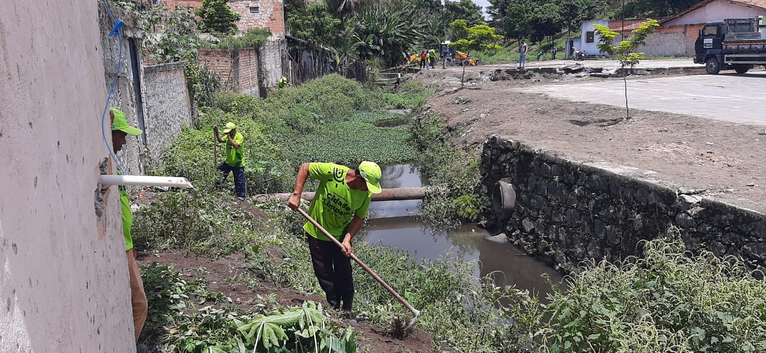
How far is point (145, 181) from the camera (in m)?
2.197
